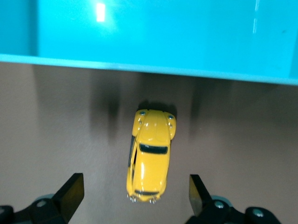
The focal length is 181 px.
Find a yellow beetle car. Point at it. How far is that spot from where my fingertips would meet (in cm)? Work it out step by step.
Where the fingertips would meet: at (138, 178), depth ~ 16.4 cm
Yellow beetle car: at (150, 154), depth ~ 16.8 cm
Forward = object depth - fingertip depth = 16.8 - 16.4 = 0.4 cm
Right of the fingertips ~ 1.1 cm
Down from the fingertips ~ -2.1 cm
Straight-line distance = sqrt(forward**2 + right**2 + down**2) = sqrt(0.4**2 + 1.1**2 + (-2.1)**2) = 2.4 cm
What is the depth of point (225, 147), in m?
0.21
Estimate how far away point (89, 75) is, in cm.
18.7
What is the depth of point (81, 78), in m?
0.19
